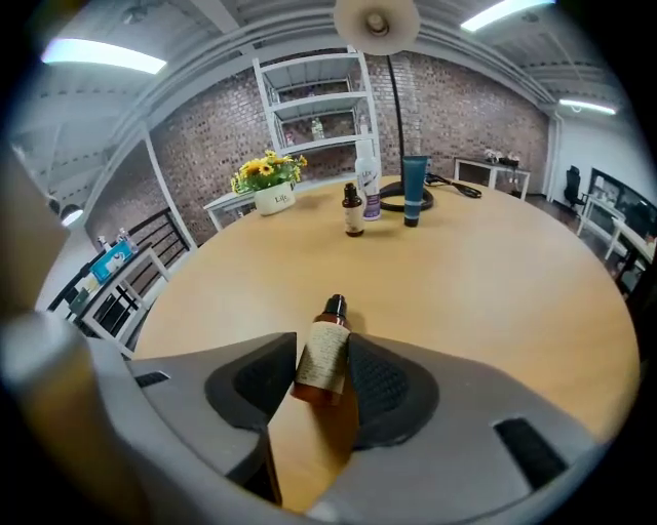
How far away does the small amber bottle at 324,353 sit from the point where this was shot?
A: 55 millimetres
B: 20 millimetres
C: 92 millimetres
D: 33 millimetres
C: 92 millimetres
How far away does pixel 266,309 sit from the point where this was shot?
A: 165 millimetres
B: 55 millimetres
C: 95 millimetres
A: 165 millimetres
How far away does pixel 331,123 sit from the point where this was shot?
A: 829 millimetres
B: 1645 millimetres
B: 1645 millimetres
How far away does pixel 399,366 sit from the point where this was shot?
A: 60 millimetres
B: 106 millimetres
A: 60 millimetres
